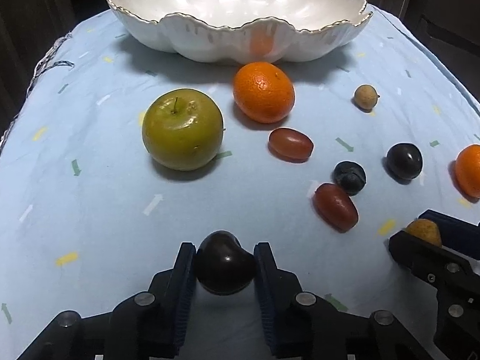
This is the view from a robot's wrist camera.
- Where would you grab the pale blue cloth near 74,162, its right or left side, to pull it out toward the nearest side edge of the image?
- left
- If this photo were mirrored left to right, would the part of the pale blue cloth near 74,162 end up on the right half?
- yes
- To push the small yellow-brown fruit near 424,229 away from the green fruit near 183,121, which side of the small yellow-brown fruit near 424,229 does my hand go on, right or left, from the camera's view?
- left
